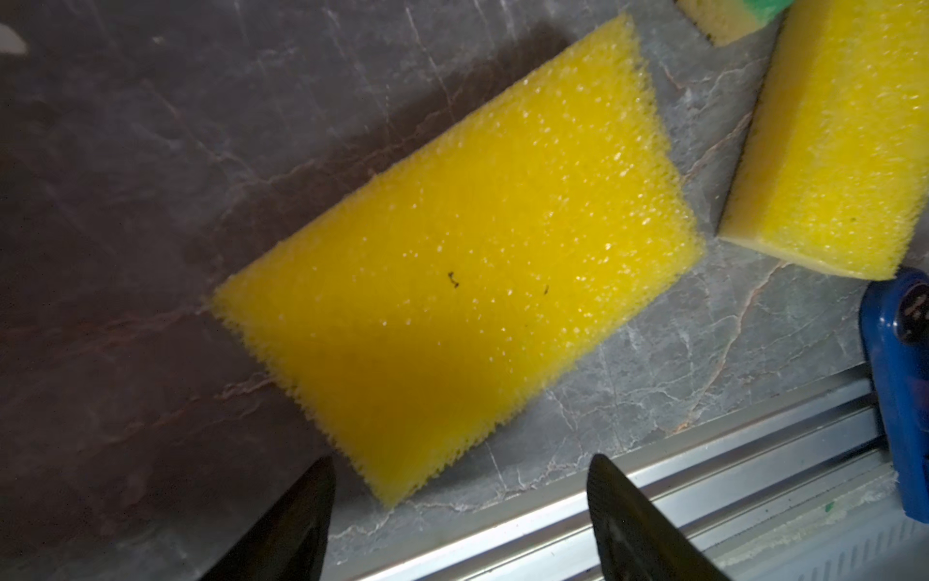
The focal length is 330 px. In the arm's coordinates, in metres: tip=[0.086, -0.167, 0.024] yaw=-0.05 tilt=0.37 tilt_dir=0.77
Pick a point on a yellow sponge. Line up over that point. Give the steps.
Yellow sponge: at (452, 282)
Going straight down, the gripper lands at: (443, 435)
Gap right in the picture ~ -0.002 m
Gap up in the picture ~ 0.054 m
Picture right, in the arm's axes = (cos(yaw), sin(yaw)) = (cos(-0.05), sin(-0.05)) = (0.999, -0.050)
Picture up, in the arm's axes = (-sin(yaw), cos(yaw)) = (0.050, 0.999)
Move = gap right * picture right + gap up * picture up = -0.002 * (0.999, -0.050) + 0.054 * (0.050, 0.999) = (0.001, 0.054) m
New position = tip + move = (0.086, -0.167) + (0.001, 0.054) = (0.087, -0.113) m
Length of the move = sqrt(0.001**2 + 0.054**2) = 0.054 m
Lined up already (within 0.02 m)? 0.054 >= 0.02, so no
